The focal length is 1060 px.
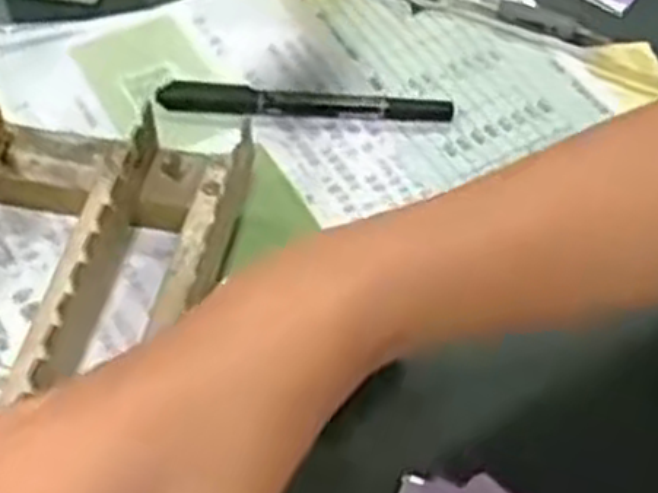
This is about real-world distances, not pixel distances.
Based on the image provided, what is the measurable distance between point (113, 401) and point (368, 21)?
30.9 cm

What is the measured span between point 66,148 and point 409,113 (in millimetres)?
155

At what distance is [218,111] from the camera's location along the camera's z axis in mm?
504

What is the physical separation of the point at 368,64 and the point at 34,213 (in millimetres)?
171

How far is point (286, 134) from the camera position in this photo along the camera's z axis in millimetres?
497

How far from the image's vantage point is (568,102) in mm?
505

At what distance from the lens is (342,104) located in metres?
0.502

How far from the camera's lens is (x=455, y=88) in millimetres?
512

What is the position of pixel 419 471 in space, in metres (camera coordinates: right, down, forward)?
(0.034, 0.084, 0.396)

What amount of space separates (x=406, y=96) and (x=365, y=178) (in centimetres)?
5.3

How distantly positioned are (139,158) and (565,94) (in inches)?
8.15

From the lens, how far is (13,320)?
437mm

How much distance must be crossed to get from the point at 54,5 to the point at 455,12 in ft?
0.667

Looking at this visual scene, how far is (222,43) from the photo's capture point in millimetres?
535

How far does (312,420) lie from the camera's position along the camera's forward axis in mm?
288

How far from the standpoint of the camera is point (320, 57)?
1.716ft

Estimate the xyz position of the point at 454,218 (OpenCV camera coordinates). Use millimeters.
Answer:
(38, -9, 313)

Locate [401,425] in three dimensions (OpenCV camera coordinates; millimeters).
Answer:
(28, 67, 399)
